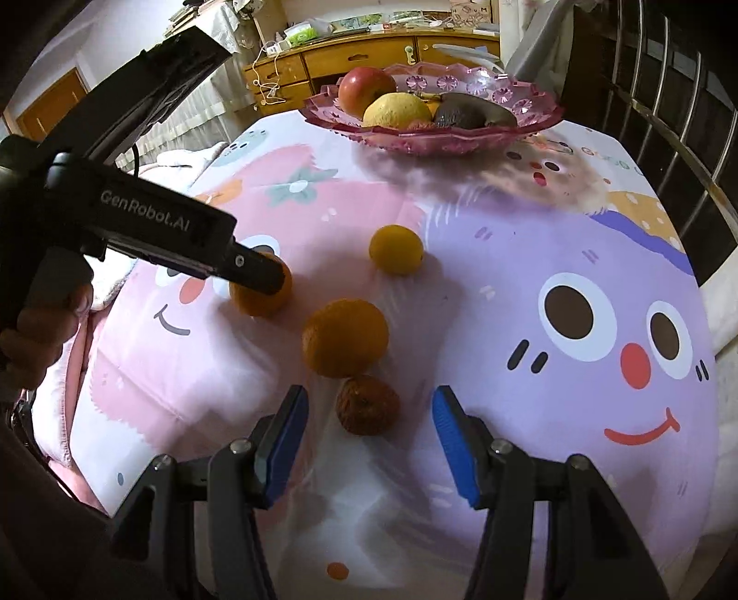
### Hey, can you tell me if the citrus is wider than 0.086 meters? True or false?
false

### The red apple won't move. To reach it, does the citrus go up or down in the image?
up

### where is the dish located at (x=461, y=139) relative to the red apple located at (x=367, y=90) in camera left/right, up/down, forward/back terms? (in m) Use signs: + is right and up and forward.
[0.068, -0.103, -0.054]

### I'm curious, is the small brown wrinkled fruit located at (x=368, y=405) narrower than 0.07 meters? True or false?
true

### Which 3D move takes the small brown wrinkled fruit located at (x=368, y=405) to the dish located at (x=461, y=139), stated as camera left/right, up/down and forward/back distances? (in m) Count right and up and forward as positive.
[0.066, 0.167, 0.038]

